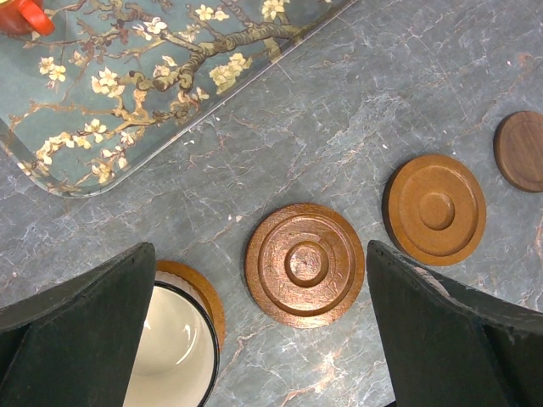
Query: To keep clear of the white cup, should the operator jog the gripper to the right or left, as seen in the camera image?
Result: Right
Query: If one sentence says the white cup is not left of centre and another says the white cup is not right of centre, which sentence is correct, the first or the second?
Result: The second
